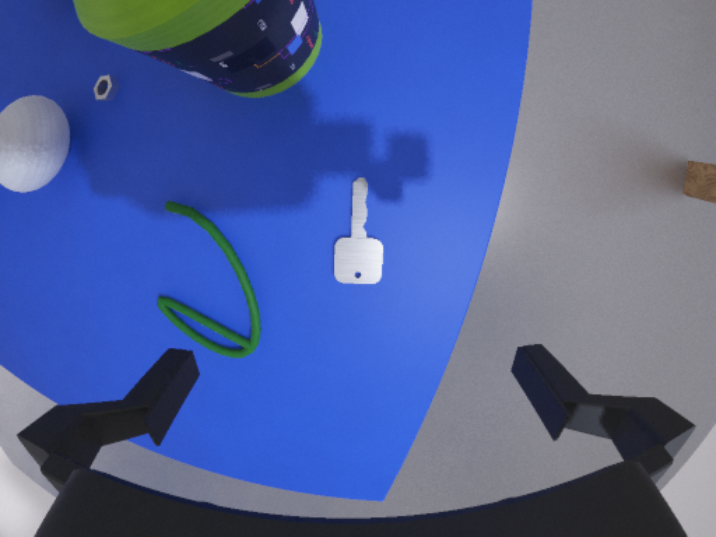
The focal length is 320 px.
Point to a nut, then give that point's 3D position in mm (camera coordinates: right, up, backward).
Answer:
[102,87], at (-169, 120, -137)

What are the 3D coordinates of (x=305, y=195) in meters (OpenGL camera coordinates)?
(-0.029, 0.040, -0.168)

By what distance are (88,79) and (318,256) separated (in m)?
0.21

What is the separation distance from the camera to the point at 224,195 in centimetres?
16.8

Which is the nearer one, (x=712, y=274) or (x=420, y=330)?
(x=420, y=330)

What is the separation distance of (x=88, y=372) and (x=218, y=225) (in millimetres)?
224

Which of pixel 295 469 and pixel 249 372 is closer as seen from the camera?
pixel 249 372

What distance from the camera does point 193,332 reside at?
0.634 ft

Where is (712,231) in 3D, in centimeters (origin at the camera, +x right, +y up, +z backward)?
(187.4, 19.6, -90.2)

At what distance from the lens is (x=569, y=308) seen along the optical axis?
1.02 m

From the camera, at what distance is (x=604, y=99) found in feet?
2.51

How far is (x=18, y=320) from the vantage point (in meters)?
0.20

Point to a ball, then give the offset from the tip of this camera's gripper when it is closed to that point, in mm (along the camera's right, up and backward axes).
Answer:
(35, 143), offset (-191, 102, -24)

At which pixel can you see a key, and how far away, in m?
(358, 245), 0.175 m

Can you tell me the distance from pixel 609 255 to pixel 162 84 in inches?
53.30

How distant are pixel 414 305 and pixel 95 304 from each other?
0.24m

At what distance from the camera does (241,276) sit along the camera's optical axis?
0.18 m

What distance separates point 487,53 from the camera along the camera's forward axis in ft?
0.46

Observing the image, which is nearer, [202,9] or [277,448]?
[202,9]

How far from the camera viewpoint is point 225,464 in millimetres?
249
